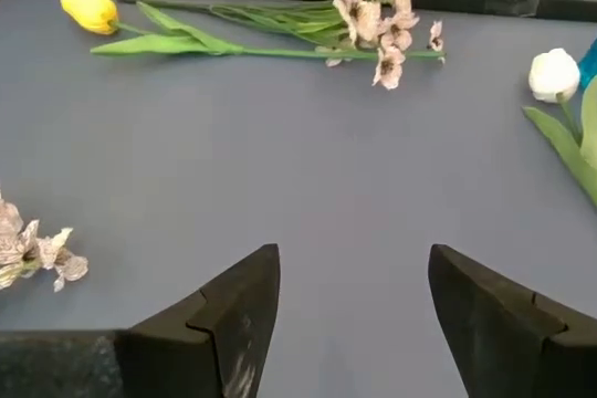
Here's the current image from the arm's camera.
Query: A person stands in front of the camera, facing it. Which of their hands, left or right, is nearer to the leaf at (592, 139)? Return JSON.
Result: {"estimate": "left"}
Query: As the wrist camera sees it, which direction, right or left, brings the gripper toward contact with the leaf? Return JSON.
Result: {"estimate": "right"}
